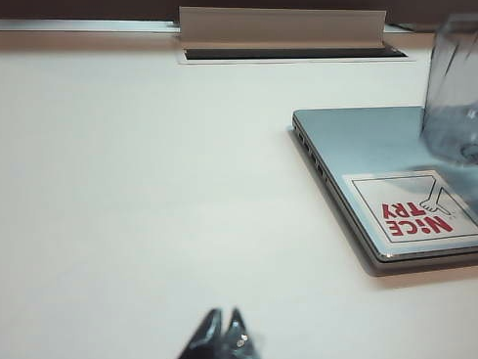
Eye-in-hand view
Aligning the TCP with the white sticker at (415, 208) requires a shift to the right.
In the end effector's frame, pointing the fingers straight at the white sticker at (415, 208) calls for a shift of 12.6 centimetres to the right and 13.7 centimetres down.
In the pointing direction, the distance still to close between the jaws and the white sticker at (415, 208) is 22.6 centimetres.
